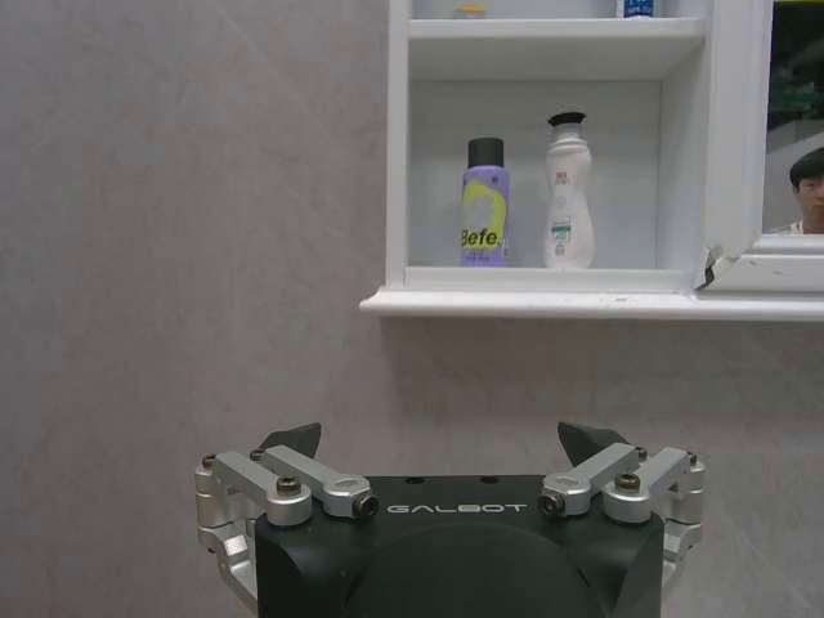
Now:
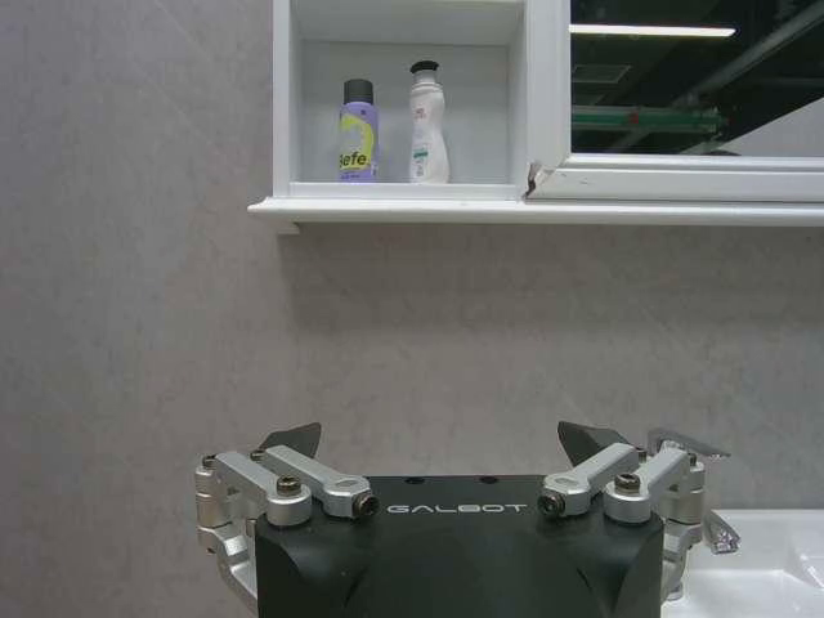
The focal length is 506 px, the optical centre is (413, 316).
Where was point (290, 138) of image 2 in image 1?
[405, 211]
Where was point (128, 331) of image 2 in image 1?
[215, 410]
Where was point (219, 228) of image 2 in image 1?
[314, 299]
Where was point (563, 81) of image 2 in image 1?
[756, 137]
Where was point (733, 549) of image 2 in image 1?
out of view
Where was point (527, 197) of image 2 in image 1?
[701, 290]
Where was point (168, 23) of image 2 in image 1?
[258, 63]
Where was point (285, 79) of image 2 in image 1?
[400, 141]
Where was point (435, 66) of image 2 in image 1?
[581, 117]
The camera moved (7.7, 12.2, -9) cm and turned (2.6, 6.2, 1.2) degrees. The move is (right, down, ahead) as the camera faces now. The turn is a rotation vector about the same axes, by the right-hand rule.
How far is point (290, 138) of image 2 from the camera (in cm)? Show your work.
Same point in image 1: (405, 211)
Lens distortion: small
Without the rotation = (405, 211) rotated by (-2.6, -6.2, -1.2) degrees = (348, 235)
Disparity in y = 235 − 138 = 97 px
Pixels from centre = 235 − 316 = -81 px
Depth = (focal length × move down − pixels from centre × move ahead) ÷ disparity = (506 × 12.2 − (-81) × (-9)) ÷ 97 = (6173.2 − 729) ÷ 97 = 5444.2 ÷ 97 = 56.1 cm
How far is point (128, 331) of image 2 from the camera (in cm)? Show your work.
Same point in image 1: (215, 410)
Lens distortion: small
Without the rotation = (215, 410) rotated by (-2.6, -6.2, -1.2) degrees = (149, 444)
Disparity in y = 444 − 331 = 113 px
Pixels from centre = 444 − 316 = 128 px
Depth = (focal length × move down − pixels from centre × move ahead) ÷ disparity = (506 × 12.2 − 128 × (-9)) ÷ 113 = (6173.2 − (-1152)) ÷ 113 = 7325.2 ÷ 113 = 64.8 cm
